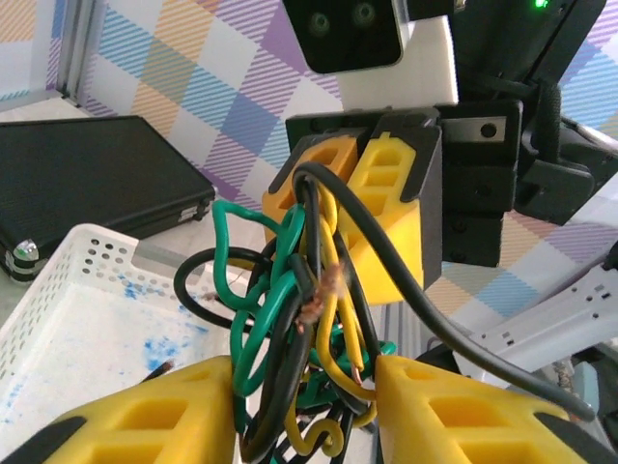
sideways offset the white tray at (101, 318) vs gripper
Use a full sentence. Answer: To line the gripper up with the white tray, it needs to move 229 mm to the left.
How far does the arm still need to advance before the fingertips are even with the white tray? Use a full sentence. Answer: Depth-wise, along the approach, the white tray lies in front of the fingers by 274 mm.
